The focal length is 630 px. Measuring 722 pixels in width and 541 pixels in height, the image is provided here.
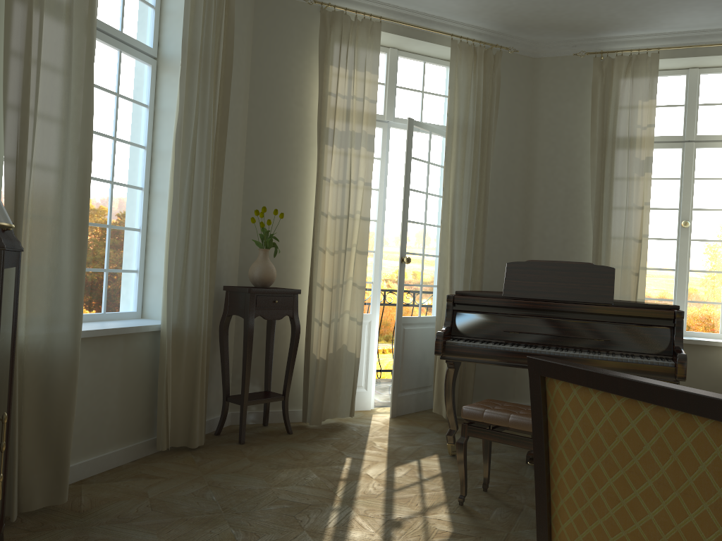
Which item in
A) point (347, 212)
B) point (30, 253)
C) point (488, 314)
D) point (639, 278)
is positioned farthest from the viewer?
point (639, 278)

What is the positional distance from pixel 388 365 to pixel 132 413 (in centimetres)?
970

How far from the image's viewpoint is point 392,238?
1336 centimetres

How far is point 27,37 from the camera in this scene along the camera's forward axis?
2860 millimetres

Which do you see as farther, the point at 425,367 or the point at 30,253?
the point at 425,367

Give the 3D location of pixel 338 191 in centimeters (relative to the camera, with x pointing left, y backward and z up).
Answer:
(18, -514, 65)

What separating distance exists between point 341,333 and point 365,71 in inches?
87.0

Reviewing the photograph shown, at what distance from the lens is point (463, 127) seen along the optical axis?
5.63 meters

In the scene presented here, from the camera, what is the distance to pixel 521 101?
6095 millimetres

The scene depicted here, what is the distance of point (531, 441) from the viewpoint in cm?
328

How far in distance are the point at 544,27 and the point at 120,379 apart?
4.64m

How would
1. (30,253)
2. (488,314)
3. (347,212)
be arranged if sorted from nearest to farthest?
(30,253) → (488,314) → (347,212)

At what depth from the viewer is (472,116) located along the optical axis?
18.7 ft

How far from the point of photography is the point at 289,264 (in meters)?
5.18

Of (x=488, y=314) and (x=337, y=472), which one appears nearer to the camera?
(x=337, y=472)

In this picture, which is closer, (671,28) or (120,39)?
(120,39)

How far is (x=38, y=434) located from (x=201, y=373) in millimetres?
1312

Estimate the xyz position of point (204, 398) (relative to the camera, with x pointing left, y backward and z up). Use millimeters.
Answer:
(1075, -4285, -877)

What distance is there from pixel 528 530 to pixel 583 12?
423cm

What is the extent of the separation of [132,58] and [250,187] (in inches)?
50.9

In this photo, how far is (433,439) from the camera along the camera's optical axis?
16.1ft

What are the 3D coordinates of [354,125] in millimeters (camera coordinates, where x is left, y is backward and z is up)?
(56, -5223, 1216)

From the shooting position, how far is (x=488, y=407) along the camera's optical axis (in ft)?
11.5
